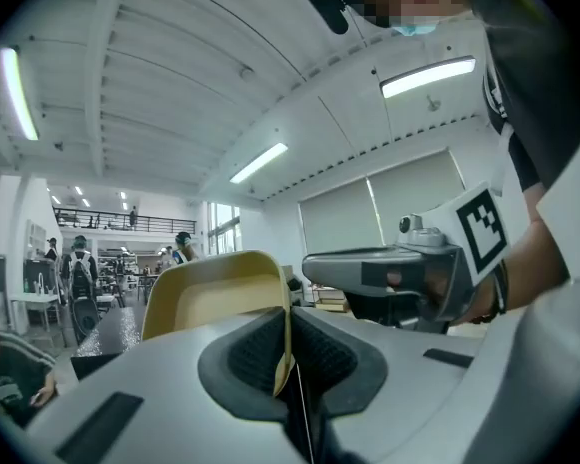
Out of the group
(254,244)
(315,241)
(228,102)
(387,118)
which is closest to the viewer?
(228,102)

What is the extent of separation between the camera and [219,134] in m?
1.874

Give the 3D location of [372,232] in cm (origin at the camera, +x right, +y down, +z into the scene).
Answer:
(178.2, 1.0, 304.6)

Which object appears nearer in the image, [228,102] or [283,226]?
[228,102]

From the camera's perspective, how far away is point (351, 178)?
10.202ft

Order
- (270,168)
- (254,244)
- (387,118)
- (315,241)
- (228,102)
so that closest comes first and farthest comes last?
1. (228,102)
2. (387,118)
3. (270,168)
4. (315,241)
5. (254,244)

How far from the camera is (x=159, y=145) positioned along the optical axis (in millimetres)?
1669

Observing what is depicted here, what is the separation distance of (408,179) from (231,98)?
11.104 feet

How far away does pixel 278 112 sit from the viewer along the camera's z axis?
1.624 meters

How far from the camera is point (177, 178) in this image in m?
2.601

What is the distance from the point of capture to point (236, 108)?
4.987 feet

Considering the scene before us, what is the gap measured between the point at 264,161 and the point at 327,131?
115.2cm

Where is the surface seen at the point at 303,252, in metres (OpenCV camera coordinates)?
(0.347, 0.527, 3.850)

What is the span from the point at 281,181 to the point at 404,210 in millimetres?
2852

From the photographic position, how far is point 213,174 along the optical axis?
2551 millimetres

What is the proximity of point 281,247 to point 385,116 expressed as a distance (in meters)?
3.748

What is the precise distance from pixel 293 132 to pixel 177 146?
1841 mm

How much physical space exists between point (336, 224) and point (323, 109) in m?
2.397

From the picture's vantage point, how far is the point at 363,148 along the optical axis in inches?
105.17

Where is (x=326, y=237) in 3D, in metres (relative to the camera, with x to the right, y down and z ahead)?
(0.888, 0.133, 3.624)

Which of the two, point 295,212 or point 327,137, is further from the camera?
point 295,212

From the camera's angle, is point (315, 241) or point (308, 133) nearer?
point (308, 133)

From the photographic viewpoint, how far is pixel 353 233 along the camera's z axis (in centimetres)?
327.3
